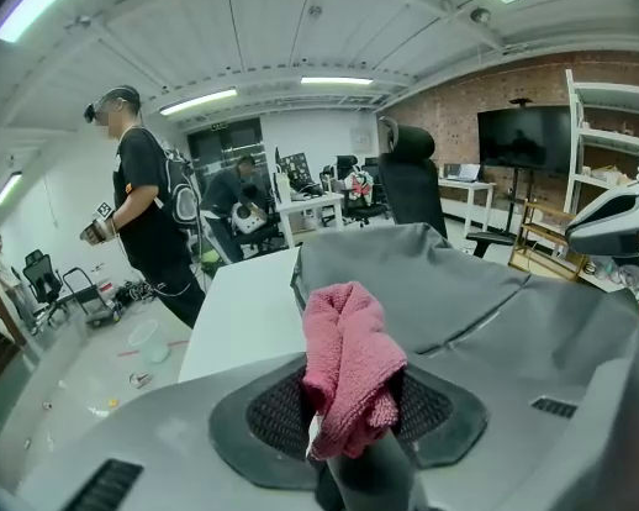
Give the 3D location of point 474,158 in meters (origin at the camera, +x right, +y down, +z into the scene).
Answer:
(2.387, -1.580, 2.169)

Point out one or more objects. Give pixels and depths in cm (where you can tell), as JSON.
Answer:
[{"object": "person", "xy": [143, 224]}, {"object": "backpack", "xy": [474, 286], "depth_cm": 19.6}, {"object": "bunched cloth", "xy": [346, 361]}]

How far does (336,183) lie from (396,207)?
195.4cm

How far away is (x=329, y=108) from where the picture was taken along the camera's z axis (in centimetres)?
413.4

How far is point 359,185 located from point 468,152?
2022 mm

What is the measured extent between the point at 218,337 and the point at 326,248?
24.1 centimetres

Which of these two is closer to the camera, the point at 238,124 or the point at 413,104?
the point at 413,104

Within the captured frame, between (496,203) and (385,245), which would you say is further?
(496,203)

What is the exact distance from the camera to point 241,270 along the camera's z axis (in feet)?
1.726

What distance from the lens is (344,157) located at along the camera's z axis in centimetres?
234.9

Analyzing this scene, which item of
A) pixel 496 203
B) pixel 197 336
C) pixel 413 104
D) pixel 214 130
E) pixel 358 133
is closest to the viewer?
pixel 197 336

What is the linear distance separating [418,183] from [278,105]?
14.873 feet

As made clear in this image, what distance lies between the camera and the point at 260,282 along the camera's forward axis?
0.456m

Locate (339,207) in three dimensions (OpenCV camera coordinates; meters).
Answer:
(0.186, -0.448, 1.717)

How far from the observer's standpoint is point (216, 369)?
0.765ft

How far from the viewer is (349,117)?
4.332m

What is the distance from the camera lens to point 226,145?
4.062 metres

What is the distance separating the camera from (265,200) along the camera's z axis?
2499 mm
